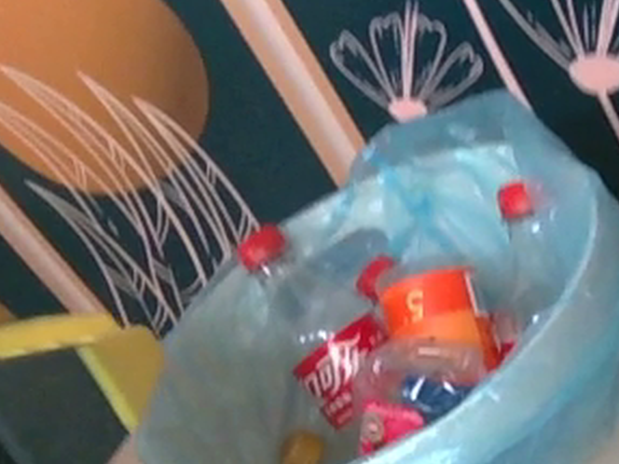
From the camera's point of view, is the surface at (538, 42) more than 20 in away? (Y/N)
Y
Of the surface at (574, 167) and the surface at (324, 383), which is a longer way from the camera?
The surface at (324, 383) is further.
Let me know whether the surface at (300, 244) is farther from the camera than 46 in. (Y/N)
N
What depth does the camera see the surface at (152, 139) at?
Estimated at 30.0 in.
Between the surface at (372, 348) and the surface at (402, 117), what's closest to the camera?
It's the surface at (372, 348).
how far is it the surface at (372, 348) to the surface at (152, 139)
13.9 in or so.
need distance the surface at (300, 244) to the surface at (402, 117)
Estimated: 7.5 in.
